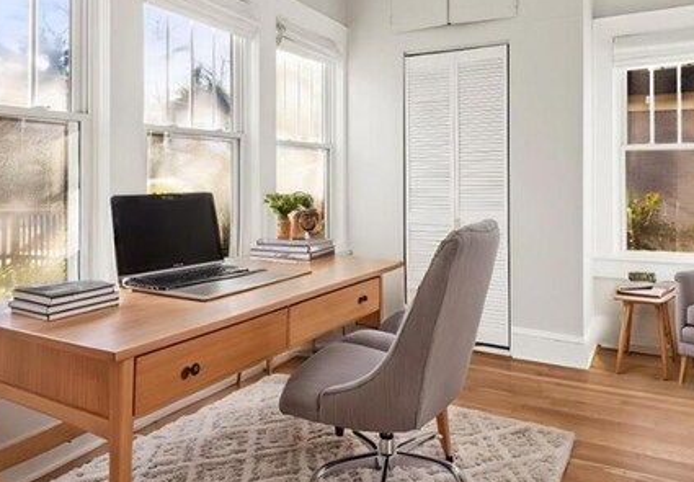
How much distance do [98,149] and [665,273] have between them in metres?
3.58

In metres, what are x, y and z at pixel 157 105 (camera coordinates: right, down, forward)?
(-0.95, -0.68, 2.86)

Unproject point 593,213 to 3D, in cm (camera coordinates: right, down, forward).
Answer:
(176, -20, 407)

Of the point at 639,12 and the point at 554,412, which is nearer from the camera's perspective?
the point at 554,412

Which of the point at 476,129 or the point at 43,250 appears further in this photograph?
the point at 476,129

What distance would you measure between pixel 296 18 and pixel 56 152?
189 centimetres

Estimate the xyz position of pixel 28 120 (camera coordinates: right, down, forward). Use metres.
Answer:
(-1.29, -0.49, 2.31)

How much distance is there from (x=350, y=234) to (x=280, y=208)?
1.39 meters

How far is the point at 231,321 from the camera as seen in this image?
172cm

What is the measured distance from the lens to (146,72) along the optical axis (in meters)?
2.79

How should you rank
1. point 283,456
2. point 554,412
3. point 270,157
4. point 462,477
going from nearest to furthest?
point 462,477 < point 283,456 < point 554,412 < point 270,157

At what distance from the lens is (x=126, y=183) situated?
2.62 m

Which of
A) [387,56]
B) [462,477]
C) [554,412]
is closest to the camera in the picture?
[462,477]

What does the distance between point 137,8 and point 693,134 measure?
354cm

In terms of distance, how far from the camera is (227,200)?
3364 mm

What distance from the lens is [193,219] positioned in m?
2.43

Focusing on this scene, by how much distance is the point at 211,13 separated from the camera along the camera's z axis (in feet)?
9.85

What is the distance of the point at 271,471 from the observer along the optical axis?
2365mm

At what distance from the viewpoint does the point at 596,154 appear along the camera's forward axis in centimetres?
402

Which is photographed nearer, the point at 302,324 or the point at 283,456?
the point at 302,324

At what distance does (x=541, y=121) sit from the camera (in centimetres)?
365

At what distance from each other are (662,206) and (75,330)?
150 inches

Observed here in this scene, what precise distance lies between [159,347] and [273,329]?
1.64 ft
